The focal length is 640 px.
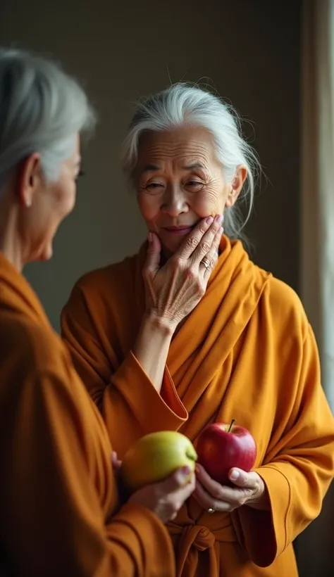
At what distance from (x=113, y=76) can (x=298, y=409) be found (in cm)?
141

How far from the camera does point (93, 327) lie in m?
1.38

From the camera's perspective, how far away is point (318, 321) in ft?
5.77

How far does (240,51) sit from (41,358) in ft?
5.42

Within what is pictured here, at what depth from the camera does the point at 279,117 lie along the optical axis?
2.15 metres

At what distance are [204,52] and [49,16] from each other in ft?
1.83

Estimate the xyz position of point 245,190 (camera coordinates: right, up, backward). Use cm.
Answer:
(26, 33, -216)

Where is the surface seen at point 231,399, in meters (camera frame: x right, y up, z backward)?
(0.13, -0.22, -1.28)

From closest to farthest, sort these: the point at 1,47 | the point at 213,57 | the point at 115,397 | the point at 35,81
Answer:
the point at 35,81
the point at 1,47
the point at 115,397
the point at 213,57

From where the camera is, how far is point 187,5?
2199 millimetres

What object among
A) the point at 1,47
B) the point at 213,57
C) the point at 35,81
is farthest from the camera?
the point at 213,57

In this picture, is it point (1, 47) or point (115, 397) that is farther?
point (115, 397)

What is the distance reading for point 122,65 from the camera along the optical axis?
223 centimetres

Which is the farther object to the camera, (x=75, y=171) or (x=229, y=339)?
(x=229, y=339)

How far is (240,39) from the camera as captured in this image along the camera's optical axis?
215cm

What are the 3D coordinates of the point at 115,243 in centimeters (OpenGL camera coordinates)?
(-18, 16, -229)

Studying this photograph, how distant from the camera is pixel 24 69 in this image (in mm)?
889

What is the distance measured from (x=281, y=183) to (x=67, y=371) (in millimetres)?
1474

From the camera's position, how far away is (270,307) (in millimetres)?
1390

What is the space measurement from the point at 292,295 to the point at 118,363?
0.41 m

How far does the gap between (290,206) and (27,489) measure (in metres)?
1.57

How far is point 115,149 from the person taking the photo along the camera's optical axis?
227cm

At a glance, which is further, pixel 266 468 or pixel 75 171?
pixel 266 468
